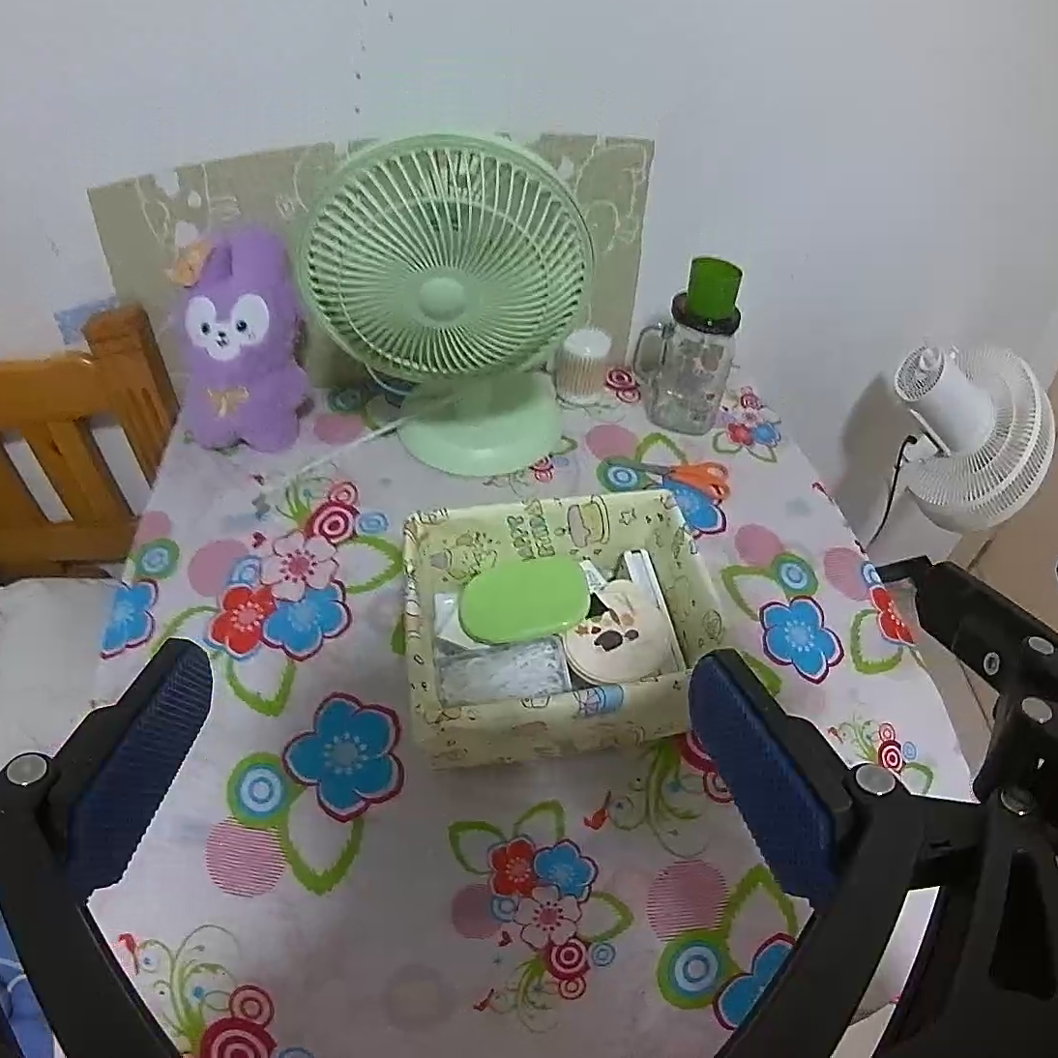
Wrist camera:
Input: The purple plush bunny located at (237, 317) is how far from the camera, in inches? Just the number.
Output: 21.3
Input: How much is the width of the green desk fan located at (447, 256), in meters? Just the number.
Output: 0.216
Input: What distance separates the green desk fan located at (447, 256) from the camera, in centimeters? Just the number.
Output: 37.6
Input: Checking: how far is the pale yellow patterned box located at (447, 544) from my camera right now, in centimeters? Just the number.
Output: 42.5
